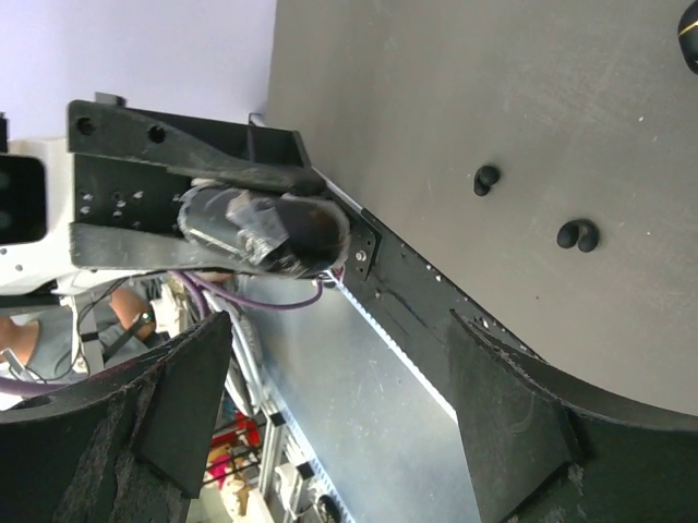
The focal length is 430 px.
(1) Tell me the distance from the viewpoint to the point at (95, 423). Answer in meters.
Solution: About 0.066 meters.
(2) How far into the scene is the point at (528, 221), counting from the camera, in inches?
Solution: About 13.6 inches.
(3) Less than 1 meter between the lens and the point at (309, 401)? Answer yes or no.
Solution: Yes.
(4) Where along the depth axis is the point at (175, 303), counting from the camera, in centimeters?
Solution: About 120.9 centimeters.
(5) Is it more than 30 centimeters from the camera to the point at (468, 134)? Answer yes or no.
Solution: Yes.
